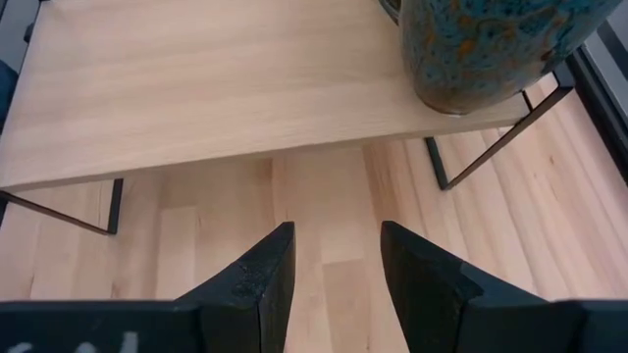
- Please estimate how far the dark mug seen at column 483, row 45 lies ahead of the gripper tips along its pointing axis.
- About 6.9 cm, forward only.
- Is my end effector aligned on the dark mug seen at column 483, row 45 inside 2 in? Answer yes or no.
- No
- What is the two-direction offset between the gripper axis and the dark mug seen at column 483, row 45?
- It's 7.2 cm to the right and 6.2 cm up in the gripper's frame.
